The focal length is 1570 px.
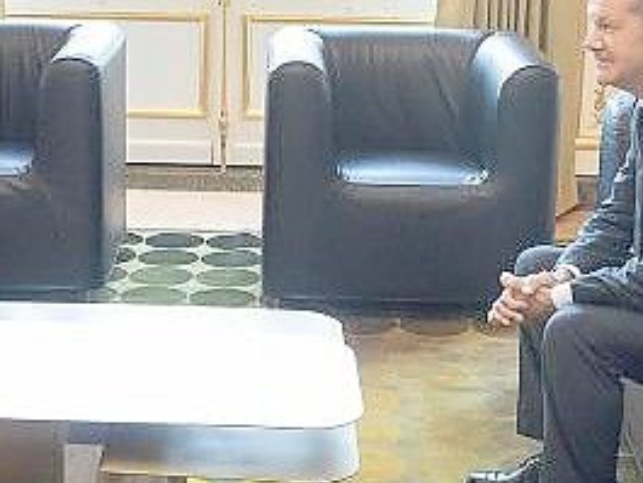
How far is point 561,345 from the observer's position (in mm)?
2775

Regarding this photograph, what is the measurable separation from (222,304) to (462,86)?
915 millimetres

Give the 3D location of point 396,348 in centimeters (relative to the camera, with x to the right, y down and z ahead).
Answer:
(18, 26, 395)

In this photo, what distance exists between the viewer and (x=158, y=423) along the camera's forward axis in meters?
2.59

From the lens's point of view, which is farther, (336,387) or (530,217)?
(530,217)

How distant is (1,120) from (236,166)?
123 cm

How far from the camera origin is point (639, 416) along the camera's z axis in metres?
3.10

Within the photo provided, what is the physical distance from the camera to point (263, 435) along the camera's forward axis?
289cm

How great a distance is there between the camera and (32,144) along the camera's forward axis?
4.24 metres

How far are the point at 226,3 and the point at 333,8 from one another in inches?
14.2

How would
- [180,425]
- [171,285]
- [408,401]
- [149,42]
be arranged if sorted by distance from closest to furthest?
[180,425], [408,401], [171,285], [149,42]

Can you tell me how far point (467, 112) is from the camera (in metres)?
4.38

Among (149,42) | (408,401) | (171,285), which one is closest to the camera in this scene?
(408,401)

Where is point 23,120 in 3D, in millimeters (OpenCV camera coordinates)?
(-841, -341, 4383)

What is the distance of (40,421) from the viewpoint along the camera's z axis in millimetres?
2586

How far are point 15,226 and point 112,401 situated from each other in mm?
1447

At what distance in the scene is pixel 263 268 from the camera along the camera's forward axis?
4.14 m

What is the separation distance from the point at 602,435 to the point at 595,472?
0.07 meters

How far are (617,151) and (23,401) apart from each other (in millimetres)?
1449

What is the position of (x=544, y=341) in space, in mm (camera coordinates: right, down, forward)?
(382, 171, 2813)

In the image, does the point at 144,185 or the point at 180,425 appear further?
the point at 144,185

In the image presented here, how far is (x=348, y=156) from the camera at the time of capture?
4281 mm

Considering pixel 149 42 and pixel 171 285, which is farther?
pixel 149 42
